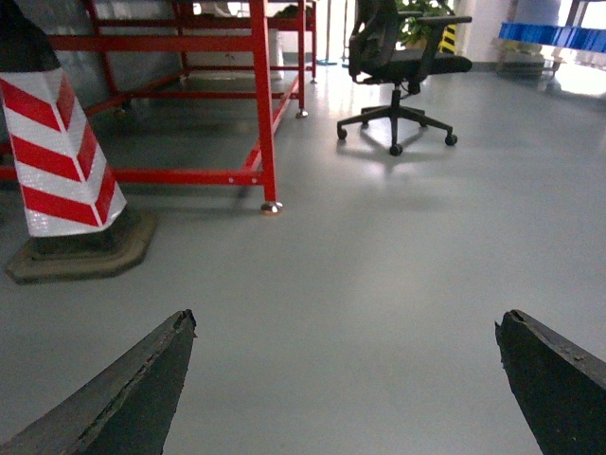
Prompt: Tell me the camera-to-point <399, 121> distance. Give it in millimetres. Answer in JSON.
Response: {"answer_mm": 2426}

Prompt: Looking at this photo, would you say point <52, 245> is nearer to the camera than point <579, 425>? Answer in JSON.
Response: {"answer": false}

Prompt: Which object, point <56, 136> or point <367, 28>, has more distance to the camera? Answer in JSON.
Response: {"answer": "point <367, 28>"}

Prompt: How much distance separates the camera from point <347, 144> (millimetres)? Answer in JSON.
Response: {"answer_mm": 2031}

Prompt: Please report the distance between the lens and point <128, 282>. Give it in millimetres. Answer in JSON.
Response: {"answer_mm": 1034}

